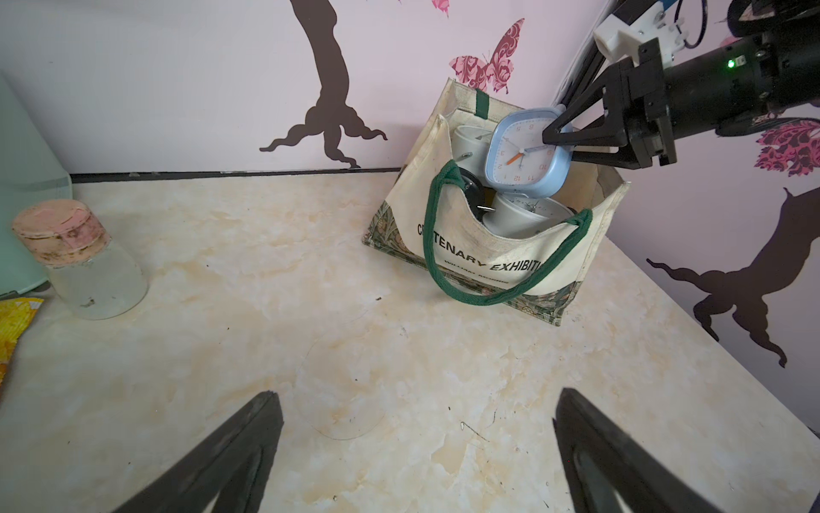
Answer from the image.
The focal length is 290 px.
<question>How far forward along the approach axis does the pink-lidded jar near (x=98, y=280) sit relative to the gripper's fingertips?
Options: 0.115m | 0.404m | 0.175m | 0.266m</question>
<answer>0.175m</answer>
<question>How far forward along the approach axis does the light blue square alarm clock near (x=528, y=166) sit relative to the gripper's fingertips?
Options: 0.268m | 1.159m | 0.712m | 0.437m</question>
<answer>0.268m</answer>
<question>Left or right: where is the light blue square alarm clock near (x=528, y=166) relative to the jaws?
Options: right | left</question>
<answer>right</answer>
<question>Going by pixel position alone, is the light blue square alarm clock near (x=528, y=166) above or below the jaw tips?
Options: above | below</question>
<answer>above</answer>
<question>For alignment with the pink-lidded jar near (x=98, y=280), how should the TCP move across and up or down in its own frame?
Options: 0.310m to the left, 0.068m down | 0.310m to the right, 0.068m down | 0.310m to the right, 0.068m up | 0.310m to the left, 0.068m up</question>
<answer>0.310m to the left, 0.068m down</answer>
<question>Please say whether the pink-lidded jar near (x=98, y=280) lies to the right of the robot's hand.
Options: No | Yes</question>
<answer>No</answer>
